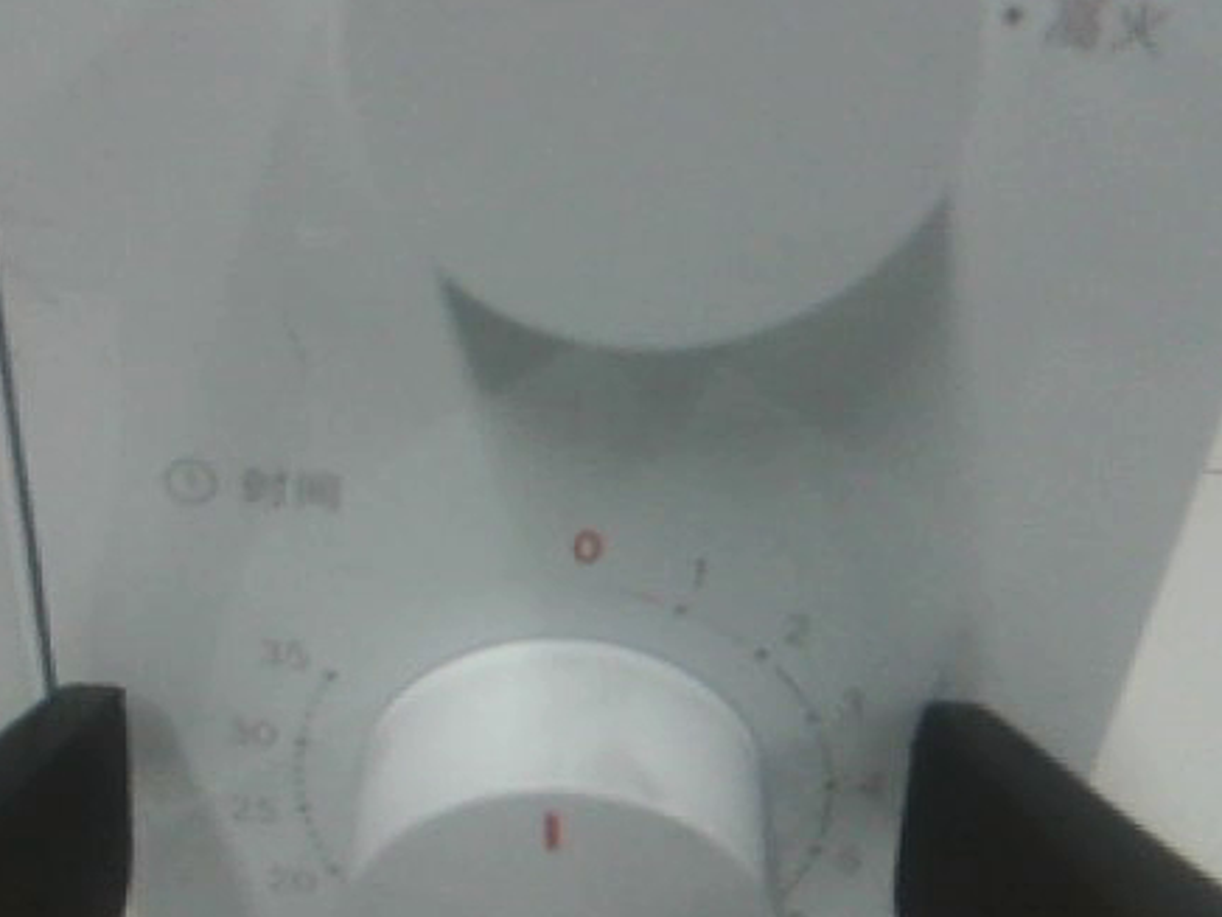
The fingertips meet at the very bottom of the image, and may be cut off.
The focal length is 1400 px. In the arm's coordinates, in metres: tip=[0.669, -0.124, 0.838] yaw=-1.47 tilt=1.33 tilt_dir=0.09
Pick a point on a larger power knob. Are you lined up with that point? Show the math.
Larger power knob: pixel (654, 60)
Where the gripper would land if lowered straight down: (589, 900)
Error right in the image ≈ -0.004 m
Error up in the image ≈ 0.001 m
Image right, in the arm's axes = (cos(yaw), sin(yaw)) = (cos(-1.47), sin(-1.47)) = (0.101, -0.995)
Image up, in the arm's axes = (-sin(yaw), cos(yaw)) = (0.995, 0.101)
Move = error right · image right + error up · image up = -0.004 · (0.101, -0.995) + 0.001 · (0.995, 0.101) = (0.001, 0.004) m
Target = tip + move = (0.669, -0.124) + (0.001, 0.004) = (0.670, -0.120) m
Distance to move = √(0.001² + 0.004²) = 0.004 m
Lined up (within 0.02 m)? 0.004 < 0.02, so yes
